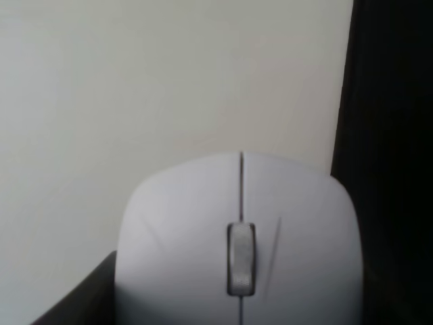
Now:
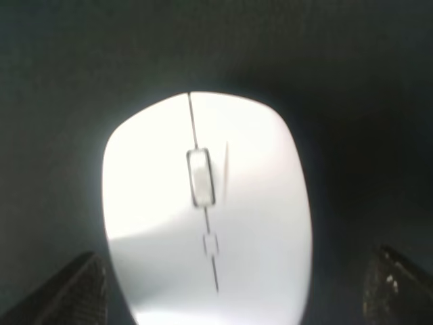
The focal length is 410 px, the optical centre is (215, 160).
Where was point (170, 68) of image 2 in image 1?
out of view
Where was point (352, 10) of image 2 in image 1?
out of view
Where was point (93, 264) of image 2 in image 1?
on the gripper
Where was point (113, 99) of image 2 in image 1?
out of view
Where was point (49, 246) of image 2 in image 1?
out of view
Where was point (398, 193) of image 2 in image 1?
out of view
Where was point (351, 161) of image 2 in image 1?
out of view
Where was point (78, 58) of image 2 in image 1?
out of view
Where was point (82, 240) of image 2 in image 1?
out of view
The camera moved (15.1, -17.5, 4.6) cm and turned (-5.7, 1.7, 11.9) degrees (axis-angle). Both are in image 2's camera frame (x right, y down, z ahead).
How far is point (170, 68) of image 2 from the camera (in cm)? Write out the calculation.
Match in image 1: out of view, so can't triangulate
Depth ≈ 13.1 cm
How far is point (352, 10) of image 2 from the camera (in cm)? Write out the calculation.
Match in image 1: out of view, so can't triangulate
Depth ≈ 12.8 cm
